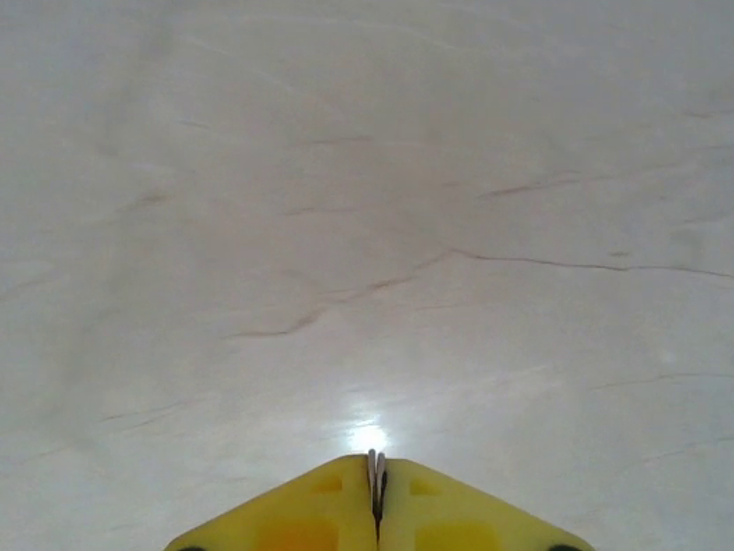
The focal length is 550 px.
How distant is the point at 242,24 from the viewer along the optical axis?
0.440 ft

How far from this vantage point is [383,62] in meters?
0.133

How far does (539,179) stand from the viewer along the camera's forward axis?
137 mm

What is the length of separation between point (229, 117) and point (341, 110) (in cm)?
2.9

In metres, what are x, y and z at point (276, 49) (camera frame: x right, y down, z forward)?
(-0.022, -0.056, 0.135)

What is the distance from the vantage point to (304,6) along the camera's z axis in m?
0.131

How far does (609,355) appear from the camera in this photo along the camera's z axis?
0.487 feet

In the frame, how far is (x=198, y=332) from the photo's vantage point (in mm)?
160

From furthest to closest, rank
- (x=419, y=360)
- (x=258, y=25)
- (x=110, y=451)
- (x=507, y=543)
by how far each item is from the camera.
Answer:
(x=110, y=451) → (x=419, y=360) → (x=258, y=25) → (x=507, y=543)

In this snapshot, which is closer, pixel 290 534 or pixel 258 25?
pixel 290 534

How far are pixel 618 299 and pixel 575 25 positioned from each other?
0.069m

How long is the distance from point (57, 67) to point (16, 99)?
0.015m

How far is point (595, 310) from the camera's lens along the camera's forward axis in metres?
0.145

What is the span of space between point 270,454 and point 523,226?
0.102 m

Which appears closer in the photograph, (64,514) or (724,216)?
(724,216)

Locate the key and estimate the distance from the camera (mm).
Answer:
[374,473], 83 mm

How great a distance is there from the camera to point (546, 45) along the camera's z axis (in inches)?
5.05

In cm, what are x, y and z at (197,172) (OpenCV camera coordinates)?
(-4.5, -2.7, 14.6)
